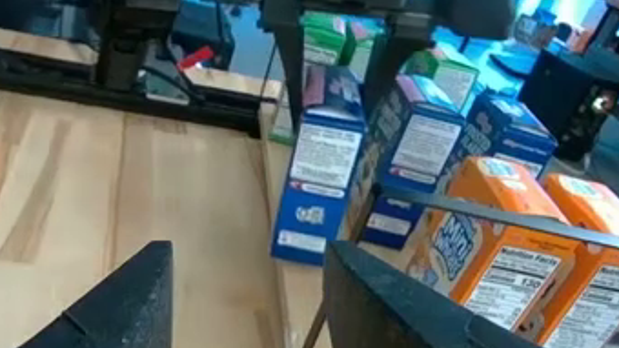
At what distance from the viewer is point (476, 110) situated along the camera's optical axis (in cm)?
52.3

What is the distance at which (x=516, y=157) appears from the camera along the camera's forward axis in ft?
1.554

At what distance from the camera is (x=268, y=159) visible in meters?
0.580

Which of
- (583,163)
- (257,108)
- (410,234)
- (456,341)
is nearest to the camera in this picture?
(456,341)

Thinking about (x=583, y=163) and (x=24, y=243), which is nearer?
(x=24, y=243)

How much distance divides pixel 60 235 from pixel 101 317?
0.413 metres

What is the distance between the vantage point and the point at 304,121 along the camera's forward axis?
36.8 cm

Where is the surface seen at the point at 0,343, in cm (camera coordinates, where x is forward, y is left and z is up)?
(34.4, 19.1, -10.6)

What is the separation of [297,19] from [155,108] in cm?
35.2

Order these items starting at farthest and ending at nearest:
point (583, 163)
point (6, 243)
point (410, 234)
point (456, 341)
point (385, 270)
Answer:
point (583, 163) > point (410, 234) > point (6, 243) > point (385, 270) > point (456, 341)

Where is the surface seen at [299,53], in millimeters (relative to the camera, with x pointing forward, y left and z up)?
(375, 7, 75)

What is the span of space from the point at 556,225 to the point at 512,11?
0.403ft

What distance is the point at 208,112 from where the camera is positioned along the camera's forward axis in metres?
0.690

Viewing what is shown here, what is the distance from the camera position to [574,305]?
1.219 ft

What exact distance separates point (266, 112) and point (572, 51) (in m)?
3.667

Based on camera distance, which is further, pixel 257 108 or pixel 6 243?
pixel 257 108

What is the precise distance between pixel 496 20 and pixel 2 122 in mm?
457

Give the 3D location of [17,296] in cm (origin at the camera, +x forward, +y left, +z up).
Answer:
(38.1, 19.9, -8.4)

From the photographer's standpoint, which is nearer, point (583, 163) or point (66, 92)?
point (66, 92)

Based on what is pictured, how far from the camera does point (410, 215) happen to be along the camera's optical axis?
485 mm

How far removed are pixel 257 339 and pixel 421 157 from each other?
0.587 ft

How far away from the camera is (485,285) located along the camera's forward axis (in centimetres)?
35.7

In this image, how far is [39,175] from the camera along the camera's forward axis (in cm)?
50.2
